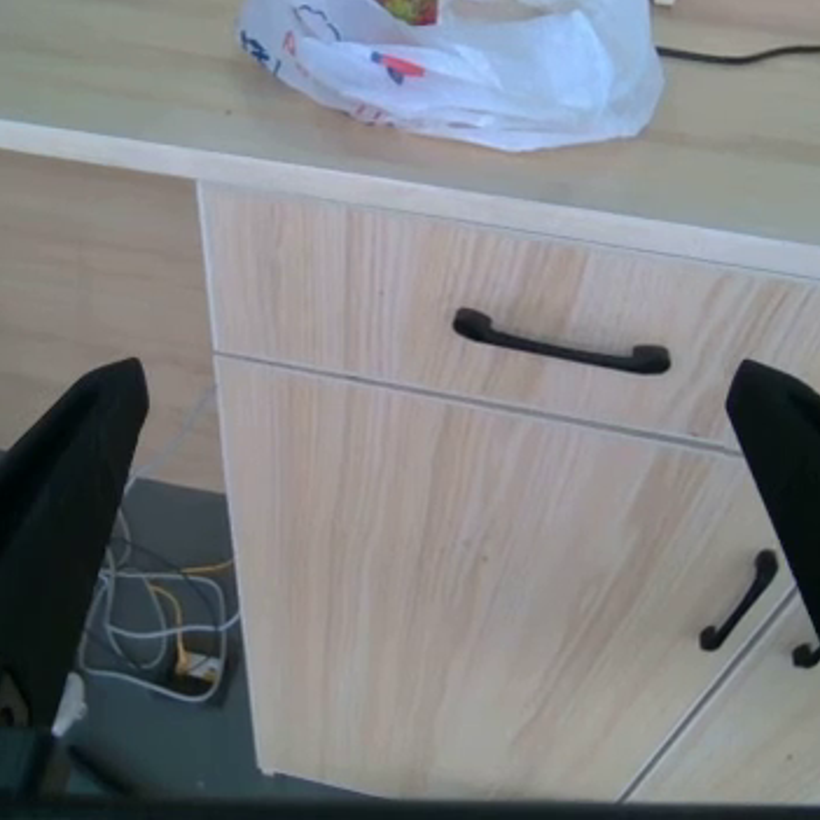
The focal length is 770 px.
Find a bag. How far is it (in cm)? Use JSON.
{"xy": [531, 73], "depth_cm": 37.7}
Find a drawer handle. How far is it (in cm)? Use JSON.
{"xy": [650, 363], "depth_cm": 45.0}
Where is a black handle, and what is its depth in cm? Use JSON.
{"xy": [711, 636], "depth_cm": 62.0}
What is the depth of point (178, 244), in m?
1.04
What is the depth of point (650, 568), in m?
0.59
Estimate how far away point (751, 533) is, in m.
0.55
